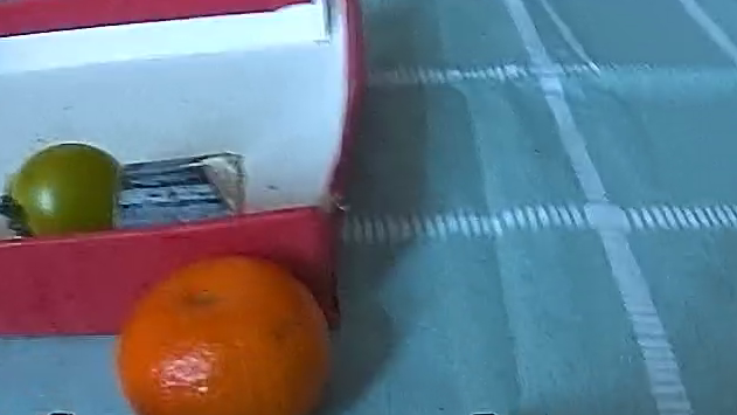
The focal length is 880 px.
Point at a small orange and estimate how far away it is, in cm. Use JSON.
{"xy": [221, 359], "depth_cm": 17.0}
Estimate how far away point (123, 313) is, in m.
0.216
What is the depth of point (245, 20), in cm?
36.4
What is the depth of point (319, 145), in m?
0.293
